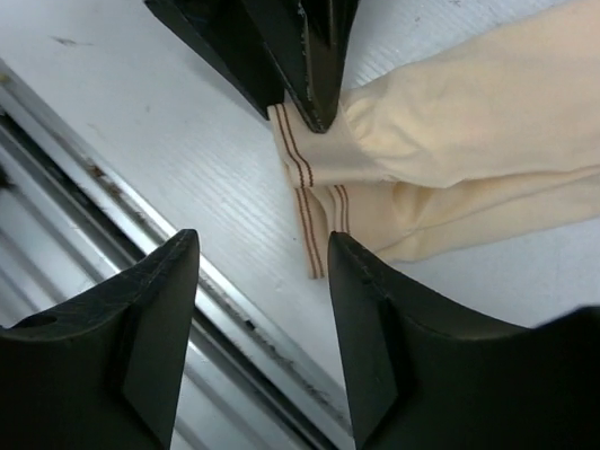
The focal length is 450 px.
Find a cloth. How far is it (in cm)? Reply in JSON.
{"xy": [490, 140], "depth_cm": 21.8}
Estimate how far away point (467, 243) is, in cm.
22.2
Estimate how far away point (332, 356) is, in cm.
23.7
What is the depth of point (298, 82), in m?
0.174
